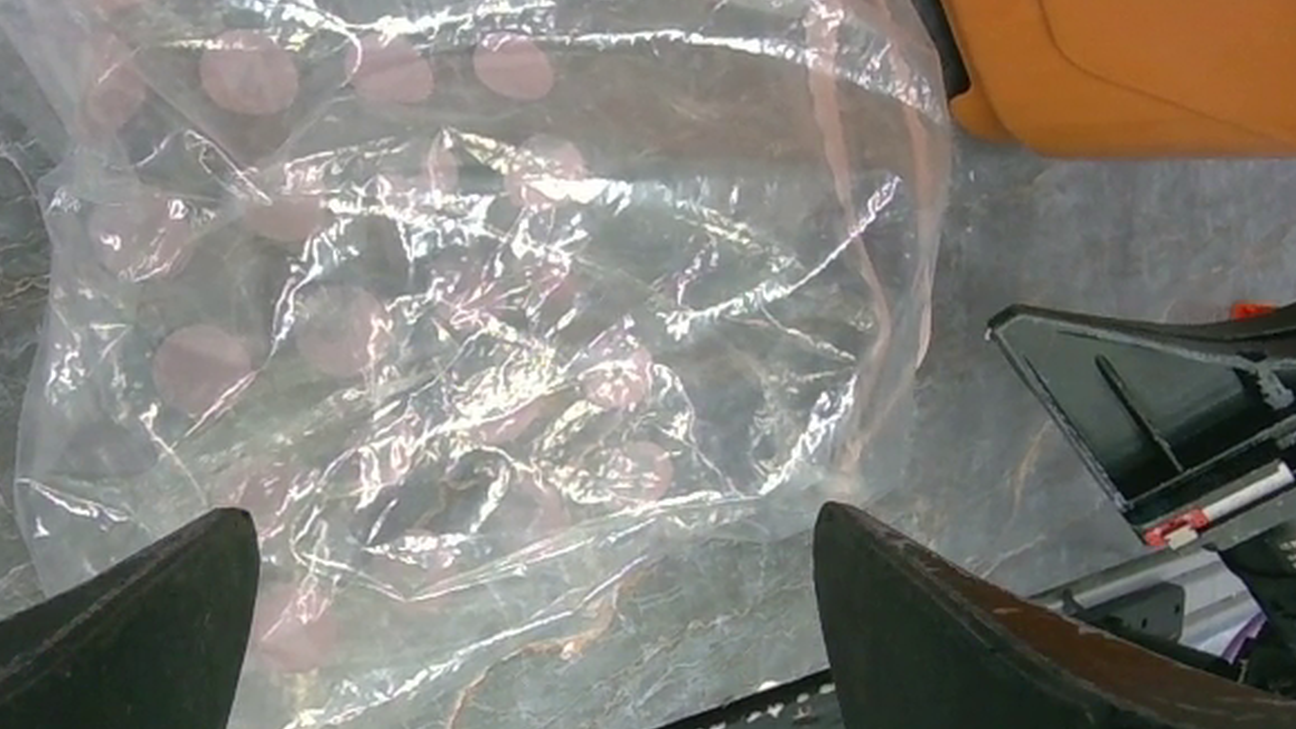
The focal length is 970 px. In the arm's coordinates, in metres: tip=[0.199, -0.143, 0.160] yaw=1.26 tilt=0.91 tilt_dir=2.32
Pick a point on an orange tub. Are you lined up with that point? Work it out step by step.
Orange tub: pixel (1182, 5)
Spot straight below the gripper: (252, 417)
Offset right in the picture: about 0.277 m
Offset up in the picture: about 0.129 m
Picture right, in the arm's axes = (cos(yaw), sin(yaw)) = (cos(1.26), sin(1.26)) = (0.306, 0.952)
Picture up, in the arm's axes = (-sin(yaw), cos(yaw)) = (-0.952, 0.306)
Move = offset right * picture right + offset up * picture up = 0.277 * (0.306, 0.952) + 0.129 * (-0.952, 0.306) = (-0.038, 0.303) m
New position = tip + move = (0.199, -0.143) + (-0.038, 0.303) = (0.161, 0.160) m
Distance to move = sqrt((-0.038)^2 + 0.303^2) = 0.305 m
Lined up (within 0.02 m)? 0.305 >= 0.02, so no
